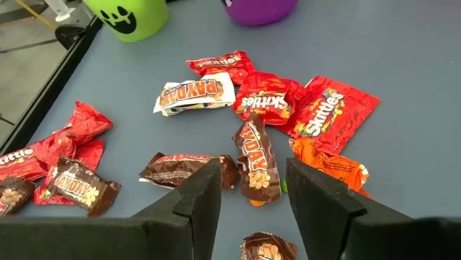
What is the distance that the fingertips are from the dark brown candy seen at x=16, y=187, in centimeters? 30.2 cm in a straight line.
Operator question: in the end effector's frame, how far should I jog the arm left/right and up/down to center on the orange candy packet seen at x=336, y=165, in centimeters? The gripper should go 7.4 cm to the right and 3.4 cm down.
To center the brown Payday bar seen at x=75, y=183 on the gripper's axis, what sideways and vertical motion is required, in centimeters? In the gripper's frame, pointing the fingers straight at the brown Payday bar seen at x=75, y=183 calls for a shift of 17.8 cm to the left and 8.1 cm down.
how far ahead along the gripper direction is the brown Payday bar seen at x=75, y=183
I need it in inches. The brown Payday bar seen at x=75, y=183: 4.6 in.
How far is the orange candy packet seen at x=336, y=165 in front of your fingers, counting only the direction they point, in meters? It's 0.071 m.
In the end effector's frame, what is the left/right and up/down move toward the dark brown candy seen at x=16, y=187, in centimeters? To center the dark brown candy seen at x=16, y=187 on the tool axis, the gripper moves 25.7 cm to the left and 9.4 cm down.
